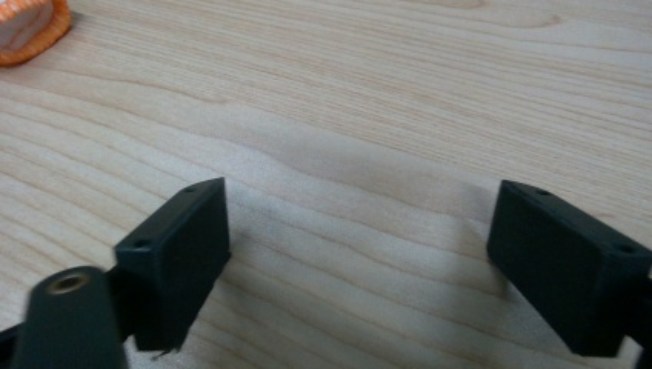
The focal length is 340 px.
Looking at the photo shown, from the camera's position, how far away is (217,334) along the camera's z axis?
0.295 ft

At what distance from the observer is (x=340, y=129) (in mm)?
122

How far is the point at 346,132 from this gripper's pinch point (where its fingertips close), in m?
0.027

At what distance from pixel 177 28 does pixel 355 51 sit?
0.080 meters

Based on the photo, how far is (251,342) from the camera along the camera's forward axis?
8.9 cm

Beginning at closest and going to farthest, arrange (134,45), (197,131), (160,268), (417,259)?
(160,268) < (417,259) < (197,131) < (134,45)

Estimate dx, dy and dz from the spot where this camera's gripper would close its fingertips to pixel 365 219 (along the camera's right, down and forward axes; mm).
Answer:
(4, 4, -7)

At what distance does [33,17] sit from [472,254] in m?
0.189

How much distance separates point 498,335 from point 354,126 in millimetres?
79

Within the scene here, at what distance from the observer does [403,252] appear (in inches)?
3.96

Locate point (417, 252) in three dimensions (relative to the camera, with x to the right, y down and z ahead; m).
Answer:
(0.028, 0.021, 0.101)

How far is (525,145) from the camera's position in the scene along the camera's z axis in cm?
11.9

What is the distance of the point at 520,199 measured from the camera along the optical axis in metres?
0.077

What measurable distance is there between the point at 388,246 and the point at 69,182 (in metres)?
0.107

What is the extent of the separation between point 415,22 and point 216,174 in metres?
0.111

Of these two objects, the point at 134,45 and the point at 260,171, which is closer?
the point at 260,171

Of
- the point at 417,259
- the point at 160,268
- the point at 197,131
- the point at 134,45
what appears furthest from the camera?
the point at 134,45

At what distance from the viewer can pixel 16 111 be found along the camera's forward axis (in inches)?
4.99

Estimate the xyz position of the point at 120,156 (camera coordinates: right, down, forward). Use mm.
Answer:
(-72, -10, 117)

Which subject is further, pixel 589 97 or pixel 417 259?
pixel 589 97

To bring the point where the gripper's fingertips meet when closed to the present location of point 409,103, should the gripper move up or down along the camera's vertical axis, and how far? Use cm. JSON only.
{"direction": "up", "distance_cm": 3.7}

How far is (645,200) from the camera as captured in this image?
10.8cm

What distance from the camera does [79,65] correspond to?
5.44 inches

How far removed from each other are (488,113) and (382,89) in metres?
0.041

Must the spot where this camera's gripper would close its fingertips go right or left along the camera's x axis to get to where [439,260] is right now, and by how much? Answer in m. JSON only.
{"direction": "right", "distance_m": 0.025}

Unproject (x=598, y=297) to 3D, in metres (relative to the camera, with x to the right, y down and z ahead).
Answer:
(0.049, 0.020, 0.059)
